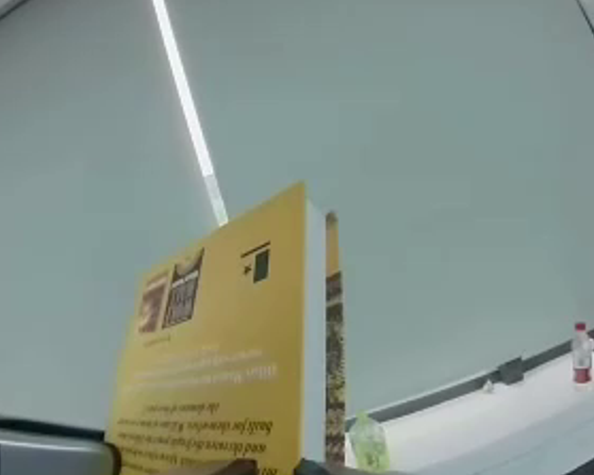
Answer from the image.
<question>Please report the distance between the lens and point (167,116).
Options: 1.024m | 2.189m</question>
<answer>1.024m</answer>
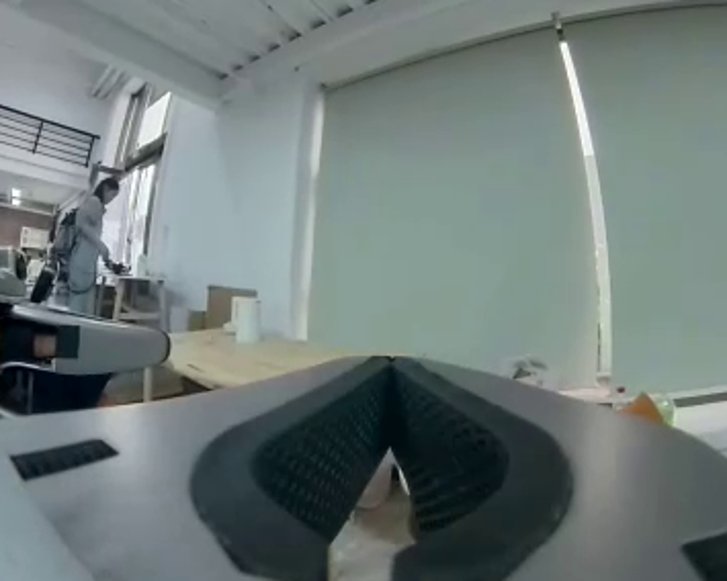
<question>Please report the distance between the lens and point (379,121).
Options: 1.097m | 1.823m | 0.660m</question>
<answer>1.823m</answer>
